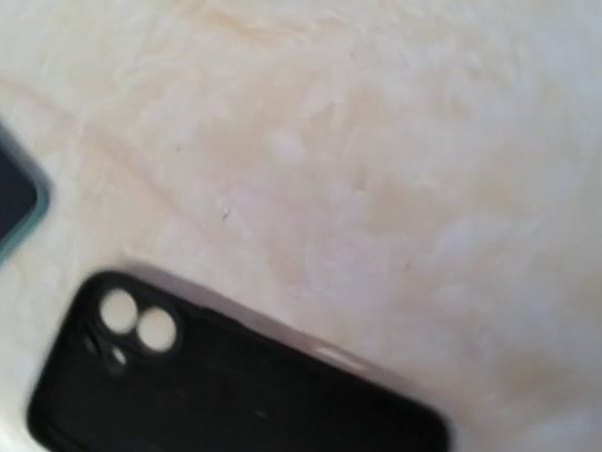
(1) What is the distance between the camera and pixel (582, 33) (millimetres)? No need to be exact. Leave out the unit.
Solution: 225
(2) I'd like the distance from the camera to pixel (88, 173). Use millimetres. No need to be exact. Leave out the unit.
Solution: 222
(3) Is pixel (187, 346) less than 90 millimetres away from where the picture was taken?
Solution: No
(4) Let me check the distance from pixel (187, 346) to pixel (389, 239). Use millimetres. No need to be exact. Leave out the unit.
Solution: 87
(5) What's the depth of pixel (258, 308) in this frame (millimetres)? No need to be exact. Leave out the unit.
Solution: 203
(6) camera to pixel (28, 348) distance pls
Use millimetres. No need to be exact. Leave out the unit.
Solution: 204
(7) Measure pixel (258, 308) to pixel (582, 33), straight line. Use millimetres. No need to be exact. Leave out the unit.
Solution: 189
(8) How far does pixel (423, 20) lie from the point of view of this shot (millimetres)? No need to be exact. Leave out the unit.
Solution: 231
